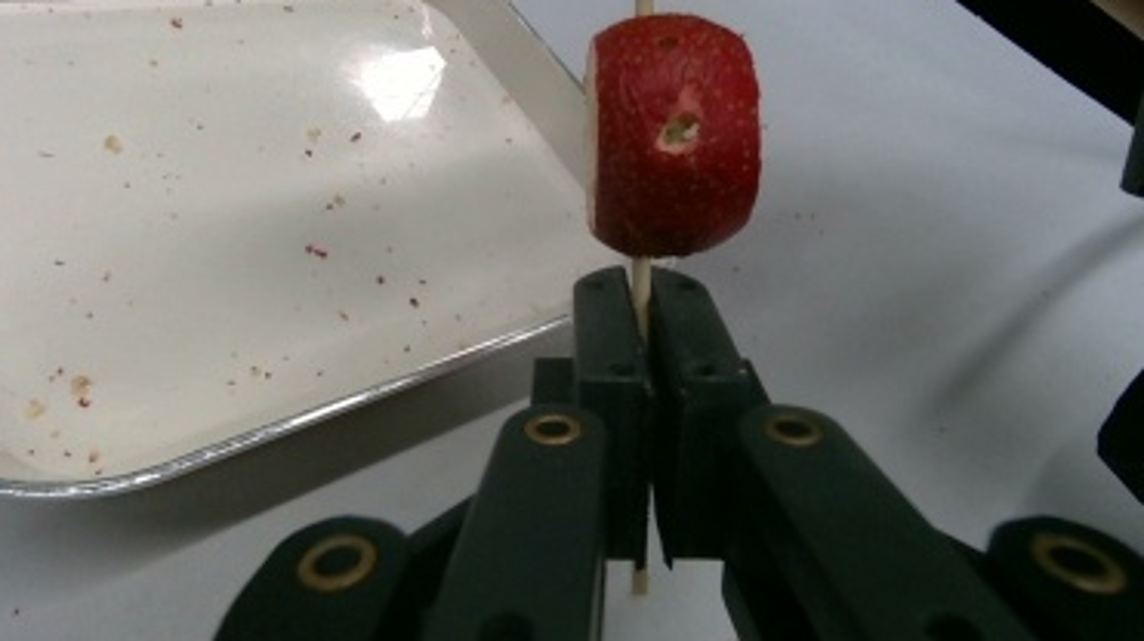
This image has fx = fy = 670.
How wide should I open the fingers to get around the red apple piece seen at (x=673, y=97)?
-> 0.022 m
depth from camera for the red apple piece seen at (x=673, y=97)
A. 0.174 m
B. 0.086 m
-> B. 0.086 m
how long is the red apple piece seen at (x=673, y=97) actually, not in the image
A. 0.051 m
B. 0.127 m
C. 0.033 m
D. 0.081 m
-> C. 0.033 m
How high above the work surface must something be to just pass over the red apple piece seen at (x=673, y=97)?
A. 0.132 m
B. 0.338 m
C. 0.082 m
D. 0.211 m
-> C. 0.082 m
